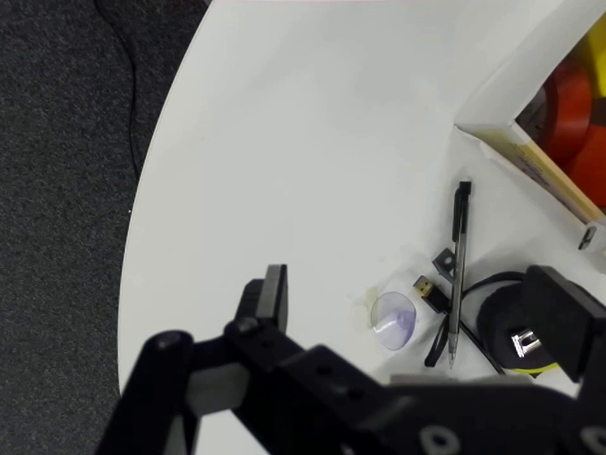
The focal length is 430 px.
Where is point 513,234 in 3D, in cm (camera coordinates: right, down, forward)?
(16.4, 0.5, 33.1)

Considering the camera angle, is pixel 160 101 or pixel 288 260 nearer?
pixel 288 260

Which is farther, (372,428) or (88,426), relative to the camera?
(88,426)

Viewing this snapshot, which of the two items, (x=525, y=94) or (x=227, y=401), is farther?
(x=525, y=94)

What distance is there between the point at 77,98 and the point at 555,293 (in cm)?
116.3

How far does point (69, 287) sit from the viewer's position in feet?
3.908

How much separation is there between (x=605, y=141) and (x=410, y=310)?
18.1cm

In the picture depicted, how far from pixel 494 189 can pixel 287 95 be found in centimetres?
17.1

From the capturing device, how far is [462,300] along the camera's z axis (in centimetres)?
34.0

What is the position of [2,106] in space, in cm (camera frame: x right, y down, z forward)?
(-73.0, -29.5, 107.9)

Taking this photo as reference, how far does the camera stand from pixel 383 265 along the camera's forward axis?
1.131ft

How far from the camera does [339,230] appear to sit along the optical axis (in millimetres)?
340

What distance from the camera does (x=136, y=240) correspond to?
0.354 meters

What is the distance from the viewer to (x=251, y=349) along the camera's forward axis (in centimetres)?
10.6

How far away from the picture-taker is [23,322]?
122.8 cm

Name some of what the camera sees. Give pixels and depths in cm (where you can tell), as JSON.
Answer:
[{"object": "pen", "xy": [457, 272], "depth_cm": 33.0}, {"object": "black USB cable", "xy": [432, 297]}]

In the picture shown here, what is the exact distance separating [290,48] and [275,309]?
0.240 metres

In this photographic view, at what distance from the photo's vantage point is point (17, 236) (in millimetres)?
1162
